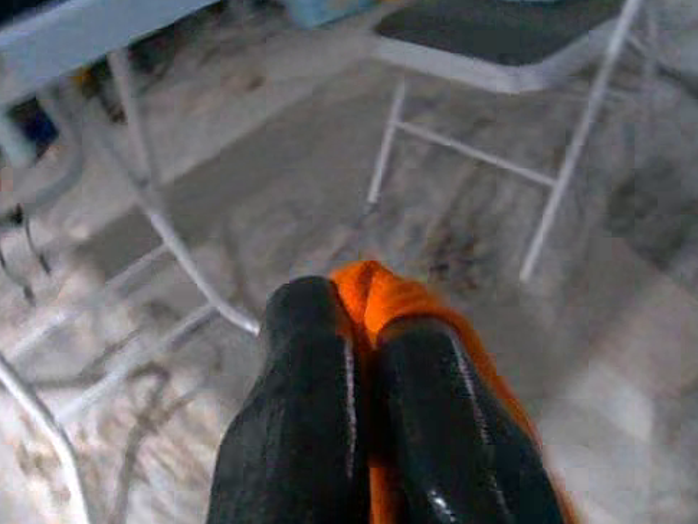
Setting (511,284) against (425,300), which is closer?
(425,300)

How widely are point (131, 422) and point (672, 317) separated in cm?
91.7

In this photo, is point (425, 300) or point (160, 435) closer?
point (425, 300)

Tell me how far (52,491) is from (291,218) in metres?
0.707

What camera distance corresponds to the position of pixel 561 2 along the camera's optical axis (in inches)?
38.54

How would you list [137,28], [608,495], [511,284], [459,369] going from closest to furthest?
[459,369] < [137,28] < [608,495] < [511,284]

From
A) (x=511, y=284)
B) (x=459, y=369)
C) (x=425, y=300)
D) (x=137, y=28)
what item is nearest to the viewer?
(x=459, y=369)

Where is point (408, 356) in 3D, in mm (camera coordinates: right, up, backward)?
(7, -12, -72)

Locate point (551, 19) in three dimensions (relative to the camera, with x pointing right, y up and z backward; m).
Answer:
(0.311, 0.373, -0.933)

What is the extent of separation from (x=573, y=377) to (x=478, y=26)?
57.1 centimetres

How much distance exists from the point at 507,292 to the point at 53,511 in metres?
0.838

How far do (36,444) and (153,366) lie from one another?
0.771 ft

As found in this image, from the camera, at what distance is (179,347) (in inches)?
42.70

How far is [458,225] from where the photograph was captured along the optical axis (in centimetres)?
120.7

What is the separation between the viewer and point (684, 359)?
0.925m

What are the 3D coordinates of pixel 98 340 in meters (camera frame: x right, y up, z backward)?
(-0.497, -0.156, -1.135)

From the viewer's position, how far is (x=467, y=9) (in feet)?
3.295

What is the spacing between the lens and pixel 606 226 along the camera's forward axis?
114.6 centimetres

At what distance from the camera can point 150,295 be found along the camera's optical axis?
3.944 feet

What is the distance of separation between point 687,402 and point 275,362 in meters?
0.970

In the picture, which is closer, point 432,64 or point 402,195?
point 432,64

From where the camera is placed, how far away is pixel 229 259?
124.1cm

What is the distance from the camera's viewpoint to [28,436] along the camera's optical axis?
3.266 ft
